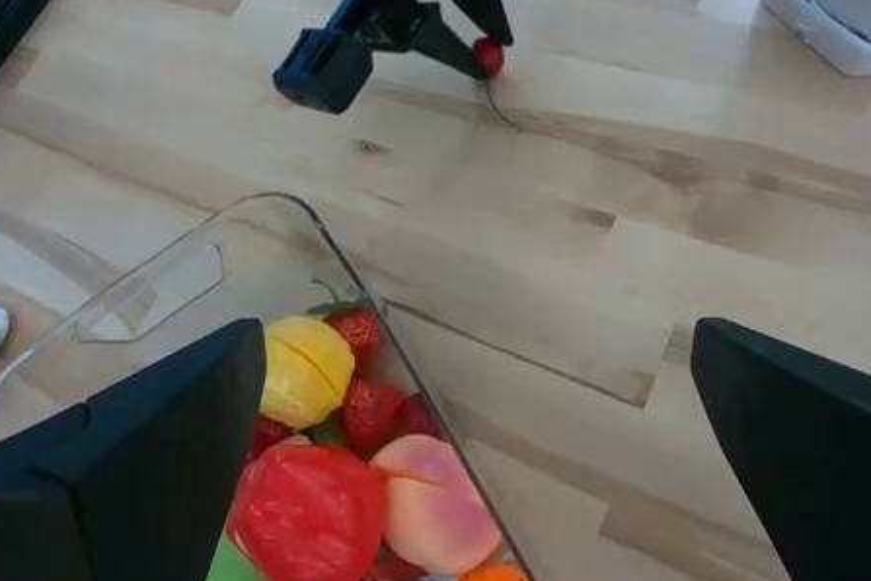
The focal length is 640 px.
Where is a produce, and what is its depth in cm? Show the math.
Location: (308, 349)
Edges: (303, 428), (312, 317)
Size in pixels = sqrt((312 - 303)^2 + (428 - 317)^2) = 111 px
Actual size ≈ 4.9 cm
Depth = focal length * actual size / size in pixels = 640 * 4.9 / 111 = 28.3 cm
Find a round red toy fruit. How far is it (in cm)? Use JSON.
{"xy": [308, 515], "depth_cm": 23.5}
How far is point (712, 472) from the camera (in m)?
0.271
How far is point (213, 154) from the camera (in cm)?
42.5
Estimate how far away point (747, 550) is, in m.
0.257
